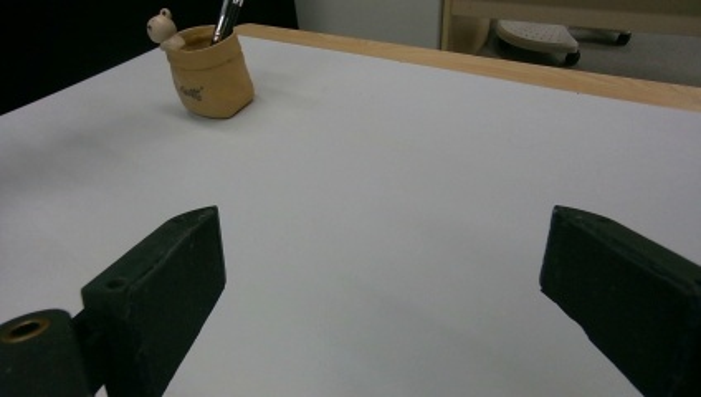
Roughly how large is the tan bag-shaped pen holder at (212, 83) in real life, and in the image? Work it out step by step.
Physical size ≈ 10.2 cm
Edges: (195, 27), (223, 116)
Apparent size = √((223 - 195)² + (116 - 27)²) = 93 px
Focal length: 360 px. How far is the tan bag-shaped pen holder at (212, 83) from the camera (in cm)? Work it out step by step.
Depth = focal length · physical size / apparent size = 360 · 10.2 / 93 = 39.5 cm
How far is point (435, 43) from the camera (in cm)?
146.8
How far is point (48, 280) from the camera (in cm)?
25.1
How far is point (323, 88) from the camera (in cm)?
42.1
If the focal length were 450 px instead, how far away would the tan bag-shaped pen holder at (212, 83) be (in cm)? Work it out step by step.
Depth = focal length · physical size / apparent size = 450 · 10.2 / 93 = 49.4 cm
